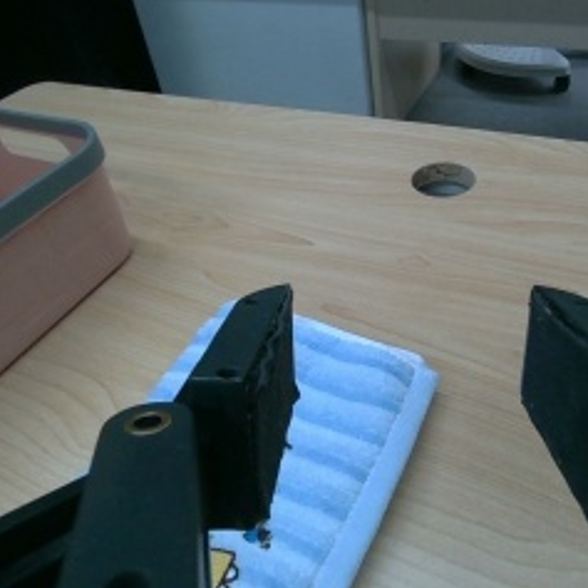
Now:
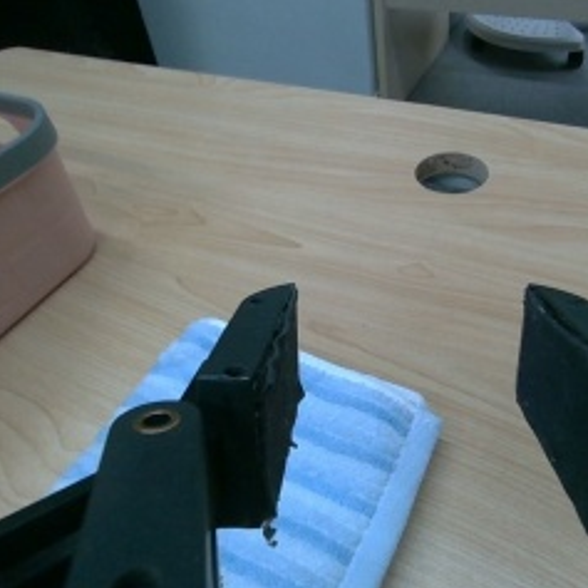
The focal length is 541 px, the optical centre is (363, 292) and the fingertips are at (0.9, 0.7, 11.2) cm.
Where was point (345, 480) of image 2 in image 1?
[358, 419]
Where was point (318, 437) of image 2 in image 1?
[336, 390]
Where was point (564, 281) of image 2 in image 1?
[542, 266]
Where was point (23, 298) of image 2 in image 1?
[74, 291]
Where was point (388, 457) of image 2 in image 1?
[395, 402]
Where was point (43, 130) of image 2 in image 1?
[93, 148]
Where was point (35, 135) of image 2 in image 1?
[87, 152]
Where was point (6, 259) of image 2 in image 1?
[62, 256]
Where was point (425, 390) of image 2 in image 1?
[424, 354]
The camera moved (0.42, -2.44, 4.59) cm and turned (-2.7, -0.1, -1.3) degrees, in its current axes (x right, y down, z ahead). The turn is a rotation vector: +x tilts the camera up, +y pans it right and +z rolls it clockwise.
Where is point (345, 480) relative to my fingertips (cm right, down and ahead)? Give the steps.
Same point in image 1: (358, 419)
Lens distortion: small
Corrected for the turn = (358, 419) rotated by (2.7, 0.1, 1.3) degrees = (356, 392)
Parallax in y = 392 - 480 = -88 px
Pixels from centre = 392 - 292 = 100 px
Depth = (focal length * move down - pixels from centre * move ahead) / parallax = (541 * (-2.44) - 100 * 4.59) / (-88) = (-1320.04 - 459) / (-88) = -1779.04 / (-88) = 20.2 cm
Right of the camera = (x - centre x) * depth / focal length = (345 - 363) * 20.2 / 541 = -0.7 cm
Down from the camera = (y - centre y) * depth / focal length = (480 - 292) * 20.2 / 541 = 7.0 cm
From the fingertips = (right, down, depth) - fingertips = (-0.7, 7.0, 20.2) - (0.9, 0.7, 11.2) = (-1.6, 6.3, 9.0) cm
If I closed now, would that point be between the fingertips? no
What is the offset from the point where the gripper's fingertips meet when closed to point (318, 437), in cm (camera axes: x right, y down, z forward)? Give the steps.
Same point in image 1: (336, 390)
Lens distortion: small
Corrected for the turn = (336, 390) rotated by (2.7, 0.1, 1.3) degrees = (335, 363)
Parallax in y = 363 - 437 = -74 px
Pixels from centre = 363 - 292 = 71 px
Depth = (focal length * move down - pixels from centre * move ahead) / parallax = (541 * (-2.44) - 71 * 4.59) / (-74) = (-1320.04 - 325.89) / (-74) = -1645.93 / (-74) = 22.2 cm
Right of the camera = (x - centre x) * depth / focal length = (318 - 363) * 22.2 / 541 = -1.8 cm
Down from the camera = (y - centre y) * depth / focal length = (437 - 292) * 22.2 / 541 = 6.0 cm
From the fingertips = (right, down, depth) - fingertips = (-1.8, 6.0, 22.2) - (0.9, 0.7, 11.2) = (-2.7, 5.3, 11.0) cm
If I closed now, would that point be between the fingertips? no
